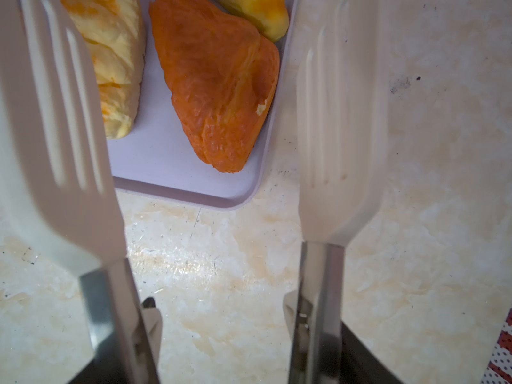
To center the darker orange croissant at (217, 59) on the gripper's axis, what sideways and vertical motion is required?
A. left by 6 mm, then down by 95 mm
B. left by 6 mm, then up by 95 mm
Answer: B. left by 6 mm, then up by 95 mm
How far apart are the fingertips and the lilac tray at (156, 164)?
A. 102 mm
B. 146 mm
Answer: B. 146 mm
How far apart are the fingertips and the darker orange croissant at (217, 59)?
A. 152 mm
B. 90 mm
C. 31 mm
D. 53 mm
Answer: A. 152 mm
